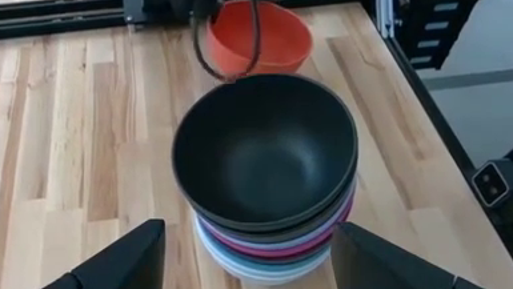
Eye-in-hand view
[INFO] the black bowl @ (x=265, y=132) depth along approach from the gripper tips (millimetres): 292
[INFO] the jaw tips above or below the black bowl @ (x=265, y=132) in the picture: below
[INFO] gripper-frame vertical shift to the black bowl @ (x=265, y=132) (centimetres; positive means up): -5.1
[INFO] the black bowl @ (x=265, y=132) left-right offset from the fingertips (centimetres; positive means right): 3.4
